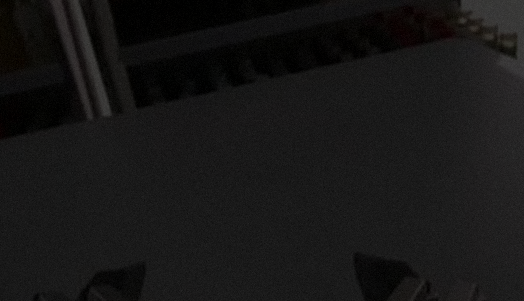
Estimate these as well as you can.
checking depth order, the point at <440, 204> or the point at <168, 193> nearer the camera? the point at <440, 204>
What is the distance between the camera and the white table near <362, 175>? ~0.403 metres
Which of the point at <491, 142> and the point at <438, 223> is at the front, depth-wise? the point at <438, 223>
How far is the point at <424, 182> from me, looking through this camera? ~0.384 metres
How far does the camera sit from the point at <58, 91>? ~1.266 metres
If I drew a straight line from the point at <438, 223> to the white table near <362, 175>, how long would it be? ~0.076 metres
